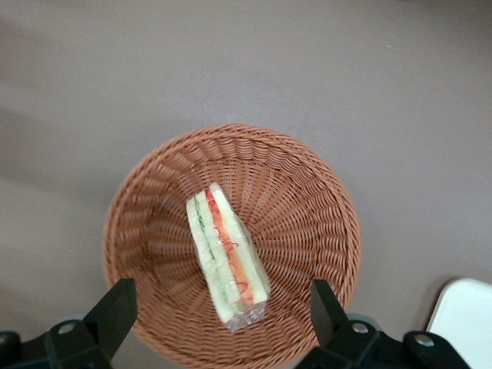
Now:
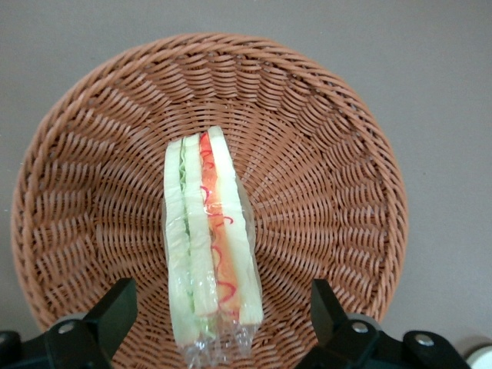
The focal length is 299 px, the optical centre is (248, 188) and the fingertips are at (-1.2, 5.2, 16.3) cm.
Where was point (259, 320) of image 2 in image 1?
[265, 299]
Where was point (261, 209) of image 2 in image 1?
[258, 227]
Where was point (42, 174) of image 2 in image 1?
[119, 223]
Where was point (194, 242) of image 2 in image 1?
[218, 263]
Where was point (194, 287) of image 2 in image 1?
[224, 289]
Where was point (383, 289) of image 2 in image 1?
[348, 279]
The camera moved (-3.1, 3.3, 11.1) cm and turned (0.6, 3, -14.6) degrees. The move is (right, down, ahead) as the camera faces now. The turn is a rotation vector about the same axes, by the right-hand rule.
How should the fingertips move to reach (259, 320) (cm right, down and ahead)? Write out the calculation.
Same point in image 1: (265, 299)
Lens distortion: small
Corrected for the turn = (265, 299) rotated by (-0.6, -3, 14.6) degrees = (220, 301)
Parallax in x = 220 − 259 = -39 px
Pixels from centre = 220 − 248 = -28 px
Depth = (focal length × move right − pixels from centre × move ahead) / parallax = (299 × (-3.1) − (-28) × 11.1) / (-39) = (-926.9 − (-310.8)) / (-39) = -616.1 / (-39) = 15.8 cm
Right of the camera = (x − centre x) × depth / focal length = (259 − 248) × 15.8 / 299 = 0.6 cm
Down from the camera = (y − centre y) × depth / focal length = (320 − 188) × 15.8 / 299 = 7.0 cm
Offset = (right, down, depth) − fingertips = (0.6, 7.0, 15.8) − (-1.2, 5.2, 16.3) = (1.8, 1.8, -0.5) cm
Between the fingers? maybe
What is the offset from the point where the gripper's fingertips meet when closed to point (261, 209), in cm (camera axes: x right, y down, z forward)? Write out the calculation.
Same point in image 1: (258, 227)
Lens distortion: small
Corrected for the turn = (258, 227) rotated by (-0.6, -3, 14.6) degrees = (232, 229)
Parallax in x = 232 − 261 = -29 px
Pixels from centre = 232 − 248 = -16 px
Depth = (focal length × move right − pixels from centre × move ahead) / parallax = (299 × (-3.1) − (-16) × 11.1) / (-29) = (-926.9 − (-177.6)) / (-29) = -749.3 / (-29) = 25.8 cm
Right of the camera = (x − centre x) × depth / focal length = (261 − 248) × 25.8 / 299 = 1.1 cm
Down from the camera = (y − centre y) × depth / focal length = (209 − 188) × 25.8 / 299 = 1.8 cm
Offset = (right, down, depth) − fingertips = (1.1, 1.8, 25.8) − (-1.2, 5.2, 16.3) = (2.3, -3.4, 9.5) cm
Between the fingers? no
